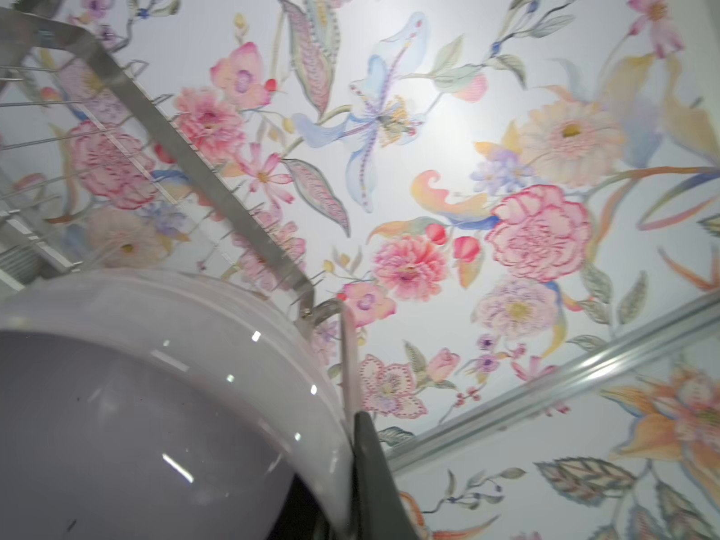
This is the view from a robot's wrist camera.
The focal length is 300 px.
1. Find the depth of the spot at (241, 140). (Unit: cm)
About 47.5 cm from the camera.
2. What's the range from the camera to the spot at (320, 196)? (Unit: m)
Depth: 0.506 m.
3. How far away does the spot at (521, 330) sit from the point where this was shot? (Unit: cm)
I'd say 57.1 cm.
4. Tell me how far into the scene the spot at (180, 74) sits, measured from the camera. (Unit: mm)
It's about 442 mm away.
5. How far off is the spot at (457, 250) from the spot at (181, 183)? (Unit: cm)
Roughly 49.3 cm.
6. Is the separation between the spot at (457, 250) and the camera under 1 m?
yep
